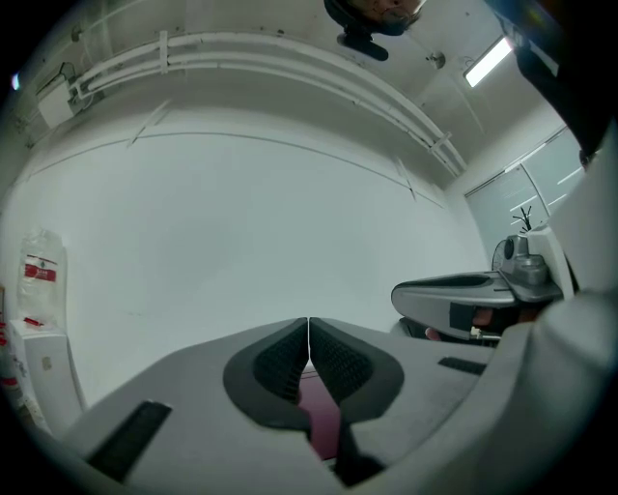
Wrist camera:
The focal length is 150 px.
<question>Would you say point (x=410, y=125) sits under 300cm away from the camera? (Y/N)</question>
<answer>Y</answer>
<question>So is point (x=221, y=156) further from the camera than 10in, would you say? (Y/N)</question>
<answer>Y</answer>
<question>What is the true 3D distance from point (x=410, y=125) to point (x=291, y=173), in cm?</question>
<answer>About 160.0cm</answer>
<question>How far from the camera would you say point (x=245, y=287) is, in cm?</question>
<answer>About 55.2cm</answer>
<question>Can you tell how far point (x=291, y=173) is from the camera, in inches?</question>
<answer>About 32.7in</answer>
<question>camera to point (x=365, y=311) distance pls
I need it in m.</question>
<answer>About 0.691m</answer>
